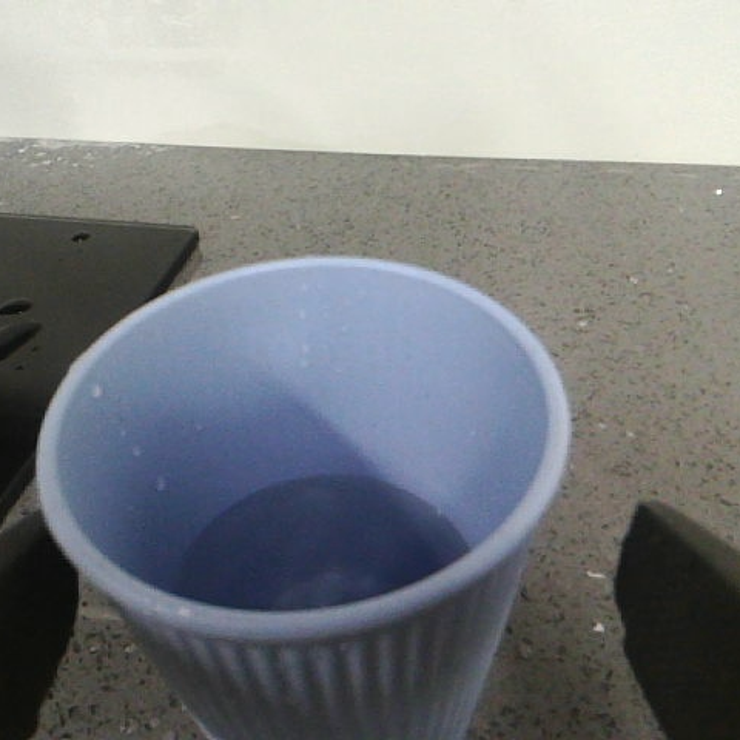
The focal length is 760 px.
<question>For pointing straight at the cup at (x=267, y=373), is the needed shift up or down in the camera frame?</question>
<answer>Up.</answer>
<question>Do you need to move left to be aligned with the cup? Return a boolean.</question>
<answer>True</answer>
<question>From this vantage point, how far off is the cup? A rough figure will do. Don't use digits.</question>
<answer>Thirteen centimetres.</answer>
